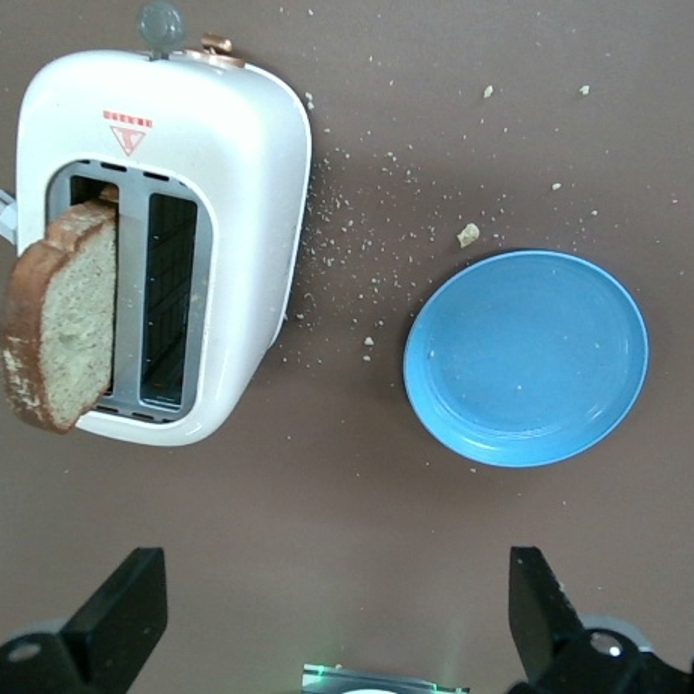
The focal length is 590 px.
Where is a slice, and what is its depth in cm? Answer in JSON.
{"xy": [56, 331], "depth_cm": 27.2}
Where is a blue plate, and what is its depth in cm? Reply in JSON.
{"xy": [527, 351], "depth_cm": 49.3}
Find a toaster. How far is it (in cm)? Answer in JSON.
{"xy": [199, 136], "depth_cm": 28.4}
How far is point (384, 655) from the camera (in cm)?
66.2
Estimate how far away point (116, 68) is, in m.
0.28
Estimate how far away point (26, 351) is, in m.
0.26
